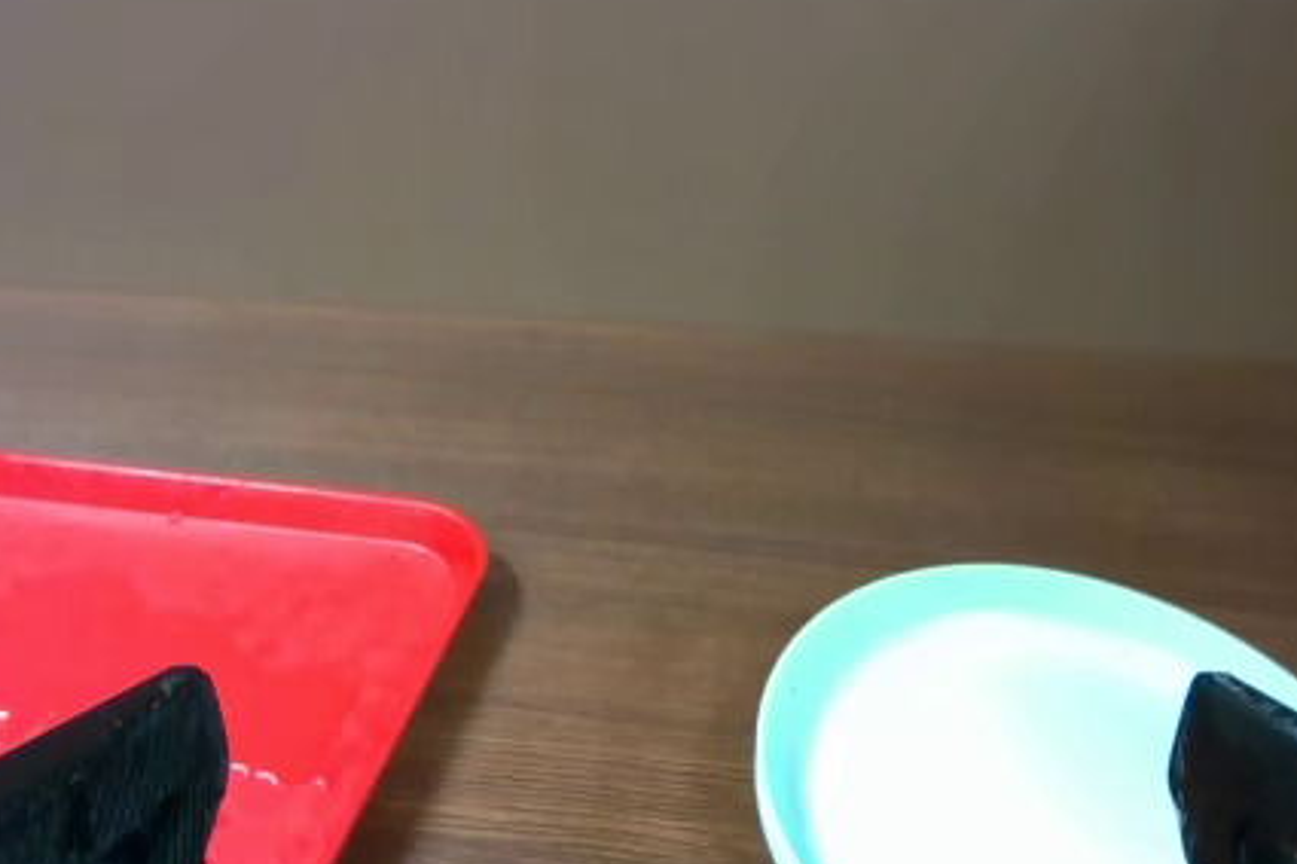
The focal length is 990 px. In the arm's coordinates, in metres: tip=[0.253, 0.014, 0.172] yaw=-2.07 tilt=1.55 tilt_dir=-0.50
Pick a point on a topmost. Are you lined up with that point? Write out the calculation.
Topmost: at (1014, 728)
Going straight down, the gripper lands: below the picture
Error right in the picture ≈ 0.108 m
Error up in the picture ≈ 0.172 m
Picture right, in the arm's axes = (cos(yaw), sin(yaw)) = (cos(-2.07), sin(-2.07)) = (-0.479, -0.878)
Picture up, in the arm's axes = (-sin(yaw), cos(yaw)) = (0.878, -0.479)
Move = error right × picture right + error up × picture up = 0.108 × (-0.479, -0.878) + 0.172 × (0.878, -0.479) = (0.099, -0.177) m
Target = tip + move = (0.253, 0.014) + (0.099, -0.177) = (0.352, -0.163) m
Length of the move = √(0.099² + (-0.177)²) = 0.203 m
Lined up (within 0.02 m)? 0.203 ≥ 0.02, so no
